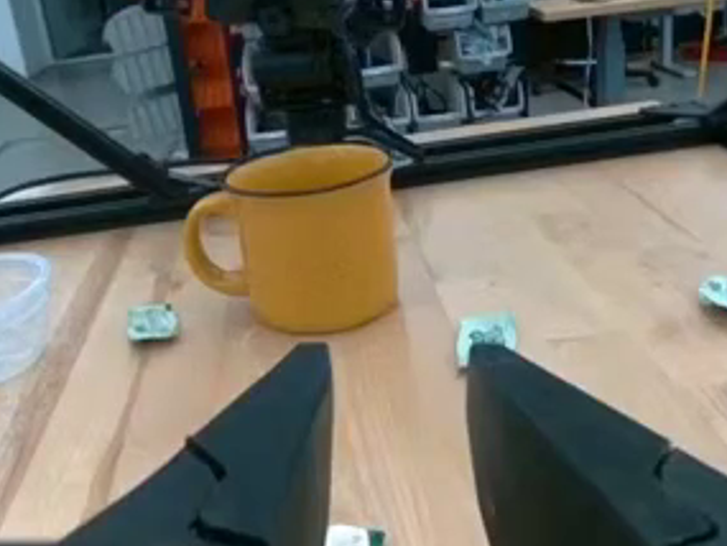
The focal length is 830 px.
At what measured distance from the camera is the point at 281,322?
1.695ft

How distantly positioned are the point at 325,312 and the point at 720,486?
0.438 meters

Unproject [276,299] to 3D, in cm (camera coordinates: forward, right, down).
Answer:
(51.0, -5.4, 1.6)

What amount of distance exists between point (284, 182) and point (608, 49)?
2269 millimetres

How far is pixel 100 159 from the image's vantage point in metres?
0.725

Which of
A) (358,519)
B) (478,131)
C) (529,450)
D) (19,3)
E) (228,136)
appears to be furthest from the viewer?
(19,3)

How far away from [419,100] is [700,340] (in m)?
1.964

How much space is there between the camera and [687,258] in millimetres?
551

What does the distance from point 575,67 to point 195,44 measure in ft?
5.137

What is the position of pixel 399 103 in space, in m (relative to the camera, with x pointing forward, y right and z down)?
(2.309, 0.096, -0.474)

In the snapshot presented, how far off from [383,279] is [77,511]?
0.736 ft

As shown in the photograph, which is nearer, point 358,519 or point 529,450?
point 529,450

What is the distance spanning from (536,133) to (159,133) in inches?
88.76

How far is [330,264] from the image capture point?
0.491 metres

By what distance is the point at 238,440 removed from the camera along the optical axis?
0.077 meters

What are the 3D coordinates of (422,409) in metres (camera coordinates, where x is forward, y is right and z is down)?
(0.428, 0.029, 0.069)

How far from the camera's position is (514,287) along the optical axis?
0.544 m

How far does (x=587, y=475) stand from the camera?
72 millimetres

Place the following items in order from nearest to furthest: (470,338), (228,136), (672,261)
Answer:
(470,338) → (672,261) → (228,136)

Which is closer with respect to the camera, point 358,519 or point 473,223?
point 358,519

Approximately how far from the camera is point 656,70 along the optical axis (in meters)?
3.698

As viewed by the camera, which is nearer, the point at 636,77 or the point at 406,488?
the point at 406,488

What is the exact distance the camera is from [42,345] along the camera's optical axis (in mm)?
526
